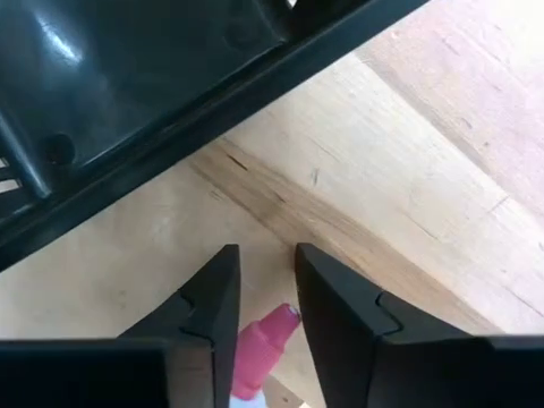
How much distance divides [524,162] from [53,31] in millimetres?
141

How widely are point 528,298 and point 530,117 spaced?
5.5 centimetres

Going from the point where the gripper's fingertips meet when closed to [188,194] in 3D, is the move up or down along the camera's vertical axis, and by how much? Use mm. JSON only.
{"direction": "up", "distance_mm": 21}

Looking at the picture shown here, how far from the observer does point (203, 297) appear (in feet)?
0.233

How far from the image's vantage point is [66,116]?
0.339 ft

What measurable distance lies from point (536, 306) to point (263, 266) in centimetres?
8.5

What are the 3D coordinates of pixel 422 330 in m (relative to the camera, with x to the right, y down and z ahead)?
(0.024, 0.021, 0.063)

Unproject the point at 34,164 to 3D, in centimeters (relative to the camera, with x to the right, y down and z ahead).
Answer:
(-6.9, -1.1, 10.2)

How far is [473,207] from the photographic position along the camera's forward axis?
11.4 centimetres

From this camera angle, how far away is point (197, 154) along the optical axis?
0.108 m

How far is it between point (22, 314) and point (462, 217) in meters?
0.141

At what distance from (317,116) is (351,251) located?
0.042 metres

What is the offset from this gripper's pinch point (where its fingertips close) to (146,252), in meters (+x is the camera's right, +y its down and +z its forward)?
(-0.040, -0.003, 0.002)

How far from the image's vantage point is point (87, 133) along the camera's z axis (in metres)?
0.104

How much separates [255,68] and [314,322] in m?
0.068

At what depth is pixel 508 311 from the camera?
0.120 m

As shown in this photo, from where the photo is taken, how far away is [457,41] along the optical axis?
0.108 meters

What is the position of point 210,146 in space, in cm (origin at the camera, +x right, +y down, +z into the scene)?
(-1.8, -1.7, 10.8)

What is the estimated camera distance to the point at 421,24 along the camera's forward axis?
0.350ft

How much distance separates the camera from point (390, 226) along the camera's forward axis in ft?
0.374

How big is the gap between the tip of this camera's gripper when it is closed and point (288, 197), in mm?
20

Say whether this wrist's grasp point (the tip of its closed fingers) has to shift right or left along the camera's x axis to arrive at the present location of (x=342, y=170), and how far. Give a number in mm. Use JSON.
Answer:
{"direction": "right", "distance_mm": 19}
